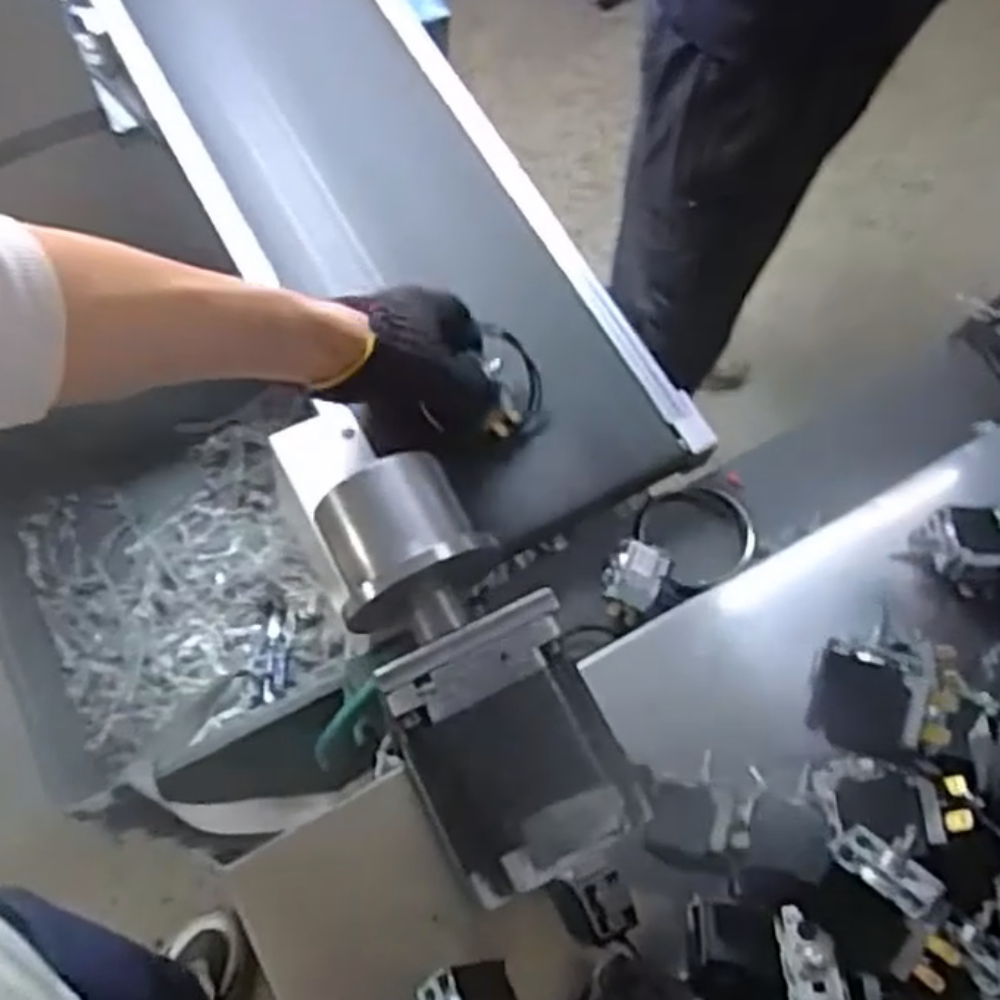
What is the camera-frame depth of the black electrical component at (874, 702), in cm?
42.2
